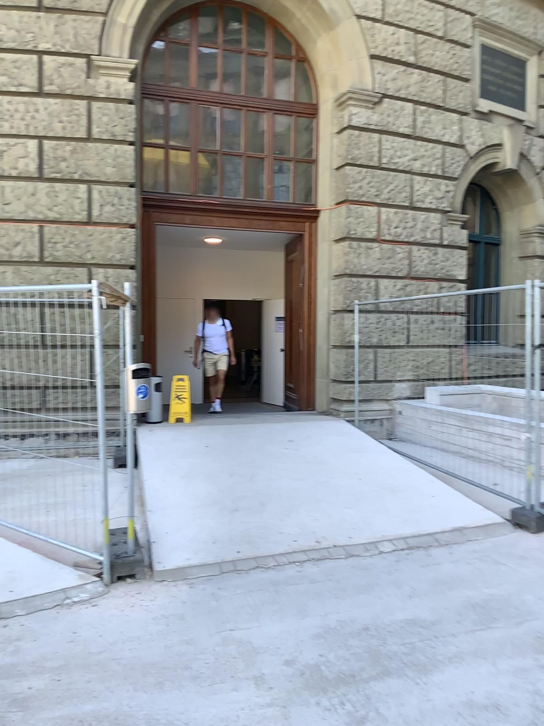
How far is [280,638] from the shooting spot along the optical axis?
126 inches

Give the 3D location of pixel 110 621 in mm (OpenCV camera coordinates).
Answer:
(-913, 1514, 3432)

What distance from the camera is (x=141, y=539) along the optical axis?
14.9 feet

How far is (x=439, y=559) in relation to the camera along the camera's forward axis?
4.30 meters

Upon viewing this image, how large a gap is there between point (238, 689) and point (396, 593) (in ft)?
4.38

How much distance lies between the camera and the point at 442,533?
471 centimetres

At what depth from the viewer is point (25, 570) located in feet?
13.1

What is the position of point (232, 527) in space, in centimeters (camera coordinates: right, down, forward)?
(-30, 135, 473)

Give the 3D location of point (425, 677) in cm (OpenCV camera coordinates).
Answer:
(72, 151, 283)

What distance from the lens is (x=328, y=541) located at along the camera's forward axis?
4.50 m

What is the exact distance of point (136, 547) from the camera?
4121 millimetres

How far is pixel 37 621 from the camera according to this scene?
3434 millimetres

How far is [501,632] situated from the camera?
322 cm

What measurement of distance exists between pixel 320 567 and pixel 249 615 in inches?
33.7
